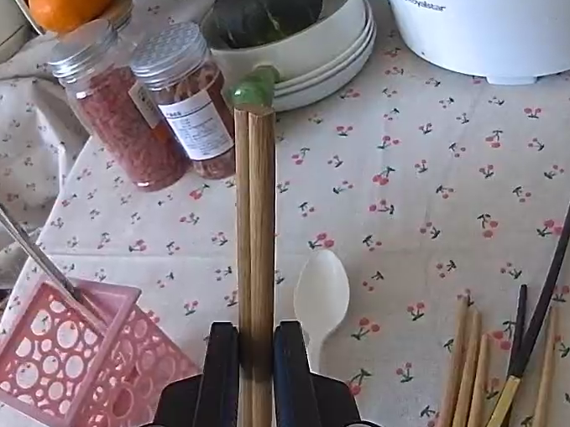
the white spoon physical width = 1.3 inches.
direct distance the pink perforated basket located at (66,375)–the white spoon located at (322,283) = 6.4 inches.
